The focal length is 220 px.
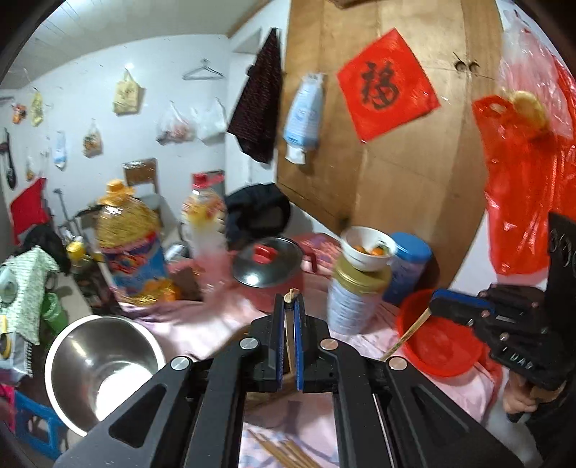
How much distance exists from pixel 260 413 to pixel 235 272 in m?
0.31

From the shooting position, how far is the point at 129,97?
1319 millimetres

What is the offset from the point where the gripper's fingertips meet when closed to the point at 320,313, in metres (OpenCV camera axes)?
(0.081, 0.142, 0.420)

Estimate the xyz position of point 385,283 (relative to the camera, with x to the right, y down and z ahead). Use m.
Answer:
(0.197, 0.080, 0.422)

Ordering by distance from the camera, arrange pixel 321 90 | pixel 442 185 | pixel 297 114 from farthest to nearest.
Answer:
1. pixel 297 114
2. pixel 321 90
3. pixel 442 185

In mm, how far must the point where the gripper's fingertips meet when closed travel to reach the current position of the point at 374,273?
359

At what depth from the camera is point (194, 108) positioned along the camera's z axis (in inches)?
72.04

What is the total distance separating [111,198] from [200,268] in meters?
0.28

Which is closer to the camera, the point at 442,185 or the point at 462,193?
the point at 462,193

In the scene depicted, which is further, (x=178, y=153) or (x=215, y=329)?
(x=178, y=153)

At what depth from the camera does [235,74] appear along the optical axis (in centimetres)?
167.1

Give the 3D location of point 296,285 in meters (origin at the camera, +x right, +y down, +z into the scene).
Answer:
(0.016, 0.094, 0.502)

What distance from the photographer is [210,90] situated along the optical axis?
1.80 m

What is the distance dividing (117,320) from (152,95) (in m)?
2.27

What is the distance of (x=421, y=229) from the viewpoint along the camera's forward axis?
56.7 centimetres

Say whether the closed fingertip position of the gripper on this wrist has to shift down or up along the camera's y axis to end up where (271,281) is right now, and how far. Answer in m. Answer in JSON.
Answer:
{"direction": "down", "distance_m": 0.042}

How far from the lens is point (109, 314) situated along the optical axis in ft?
1.09

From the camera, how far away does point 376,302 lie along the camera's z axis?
1.470 ft

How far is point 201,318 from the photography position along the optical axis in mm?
505

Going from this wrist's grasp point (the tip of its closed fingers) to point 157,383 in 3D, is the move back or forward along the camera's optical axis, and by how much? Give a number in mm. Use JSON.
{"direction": "back", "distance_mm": 79}

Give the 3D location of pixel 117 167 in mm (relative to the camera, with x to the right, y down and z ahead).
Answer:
(-1804, -806, 1699)

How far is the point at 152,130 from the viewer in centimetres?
172.8

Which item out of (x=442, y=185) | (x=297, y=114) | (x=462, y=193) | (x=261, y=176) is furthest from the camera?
(x=261, y=176)

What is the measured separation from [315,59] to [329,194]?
64.4cm

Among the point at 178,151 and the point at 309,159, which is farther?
the point at 178,151

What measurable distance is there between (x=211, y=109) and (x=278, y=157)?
1.35 m

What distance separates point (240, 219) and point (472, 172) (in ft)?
2.51
